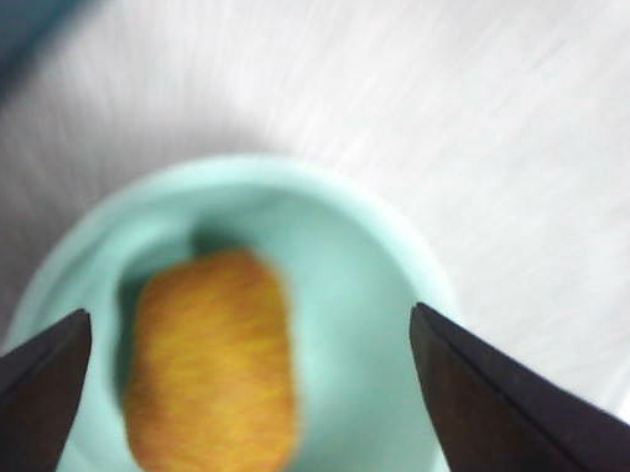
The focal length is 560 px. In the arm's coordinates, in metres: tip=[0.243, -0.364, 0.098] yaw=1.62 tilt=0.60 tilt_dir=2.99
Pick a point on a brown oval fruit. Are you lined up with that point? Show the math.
Brown oval fruit: pixel (214, 366)
Where the gripper would land if lowered vertically: (240, 321)
Offset right in the image ~ -0.007 m
Offset up in the image ~ -0.012 m
Image right, in the arm's axes = (cos(yaw), sin(yaw)) = (cos(1.62), sin(1.62)) = (-0.049, 0.999)
Image up, in the arm's axes = (-sin(yaw), cos(yaw)) = (-0.999, -0.049)
Move = offset right * image right + offset up * image up = -0.007 * (-0.049, 0.999) + (-0.012) * (-0.999, -0.049) = (0.012, -0.006) m
Target = tip + move = (0.243, -0.364) + (0.012, -0.006) = (0.255, -0.370) m
Length of the move = sqrt(0.012**2 + (-0.006)**2) = 0.013 m
Lined up (within 0.02 m)? 0.013 < 0.02, so yes
